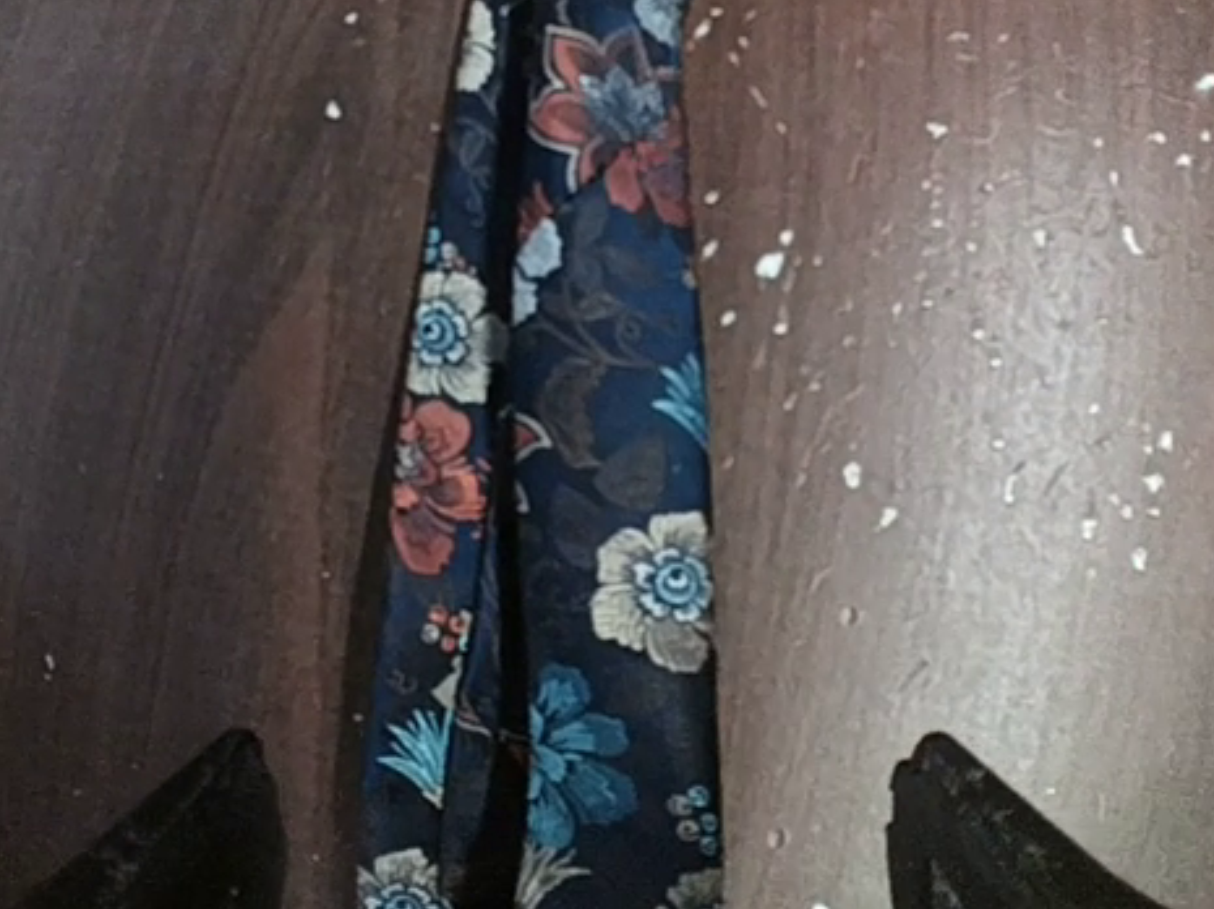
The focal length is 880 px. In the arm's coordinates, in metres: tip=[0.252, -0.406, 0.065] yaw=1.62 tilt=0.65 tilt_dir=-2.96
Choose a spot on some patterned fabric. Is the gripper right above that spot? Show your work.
Patterned fabric: pixel (544, 803)
Spot straight below the gripper: (615, 708)
Gap right in the image ≈ -0.012 m
Gap up in the image ≈ -0.018 m
Image right, in the arm's axes = (cos(yaw), sin(yaw)) = (cos(1.62), sin(1.62)) = (-0.049, 0.999)
Image up, in the arm's axes = (-sin(yaw), cos(yaw)) = (-0.999, -0.049)
Move = gap right × image right + gap up × image up = -0.012 × (-0.049, 0.999) + (-0.018) × (-0.999, -0.049) = (0.019, -0.011) m
New position = tip + move = (0.252, -0.406) + (0.019, -0.011) = (0.271, -0.417) m
Distance to move = √(0.019² + (-0.011)²) = 0.022 m
Lined up (within 0.02 m)? 0.022 ≥ 0.02, so no
